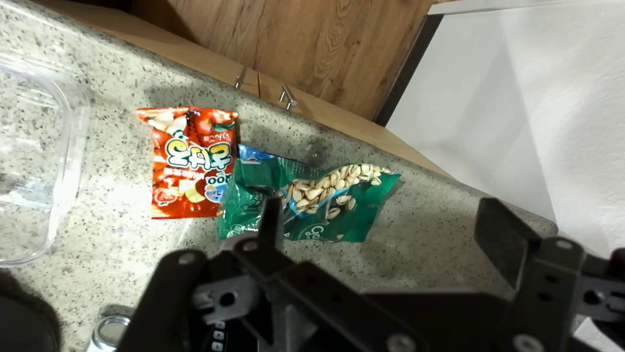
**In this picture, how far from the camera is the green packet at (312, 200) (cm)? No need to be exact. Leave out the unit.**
40

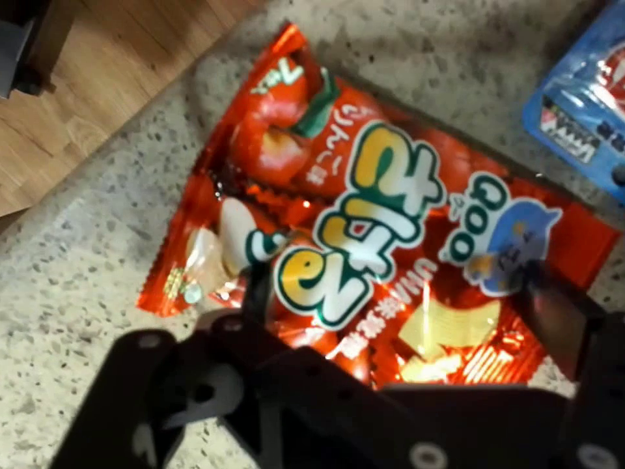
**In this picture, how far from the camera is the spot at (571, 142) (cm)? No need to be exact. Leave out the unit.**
16

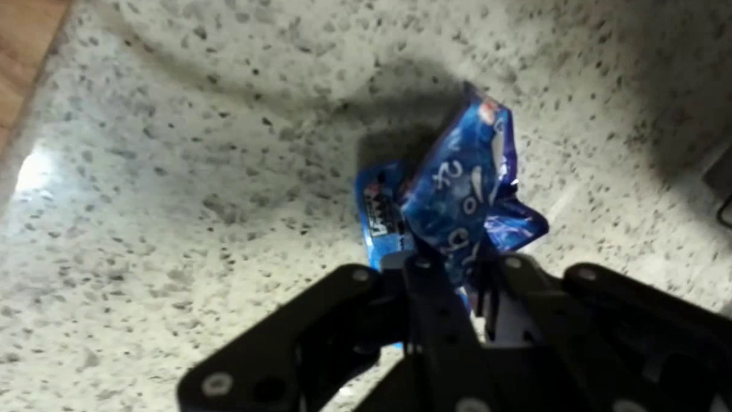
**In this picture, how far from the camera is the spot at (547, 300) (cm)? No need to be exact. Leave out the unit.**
10

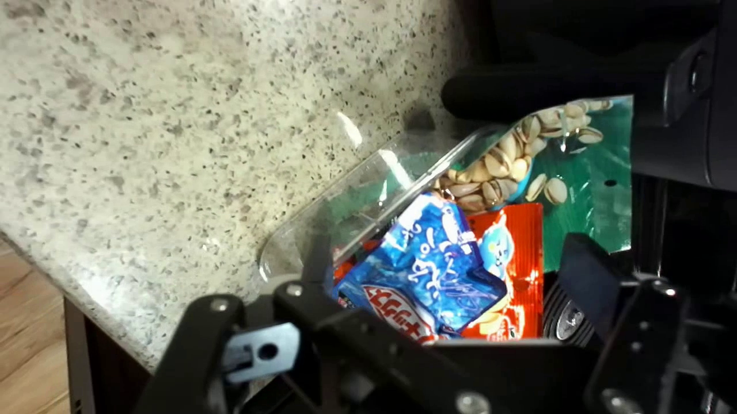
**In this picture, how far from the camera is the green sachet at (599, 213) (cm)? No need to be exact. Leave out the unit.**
27

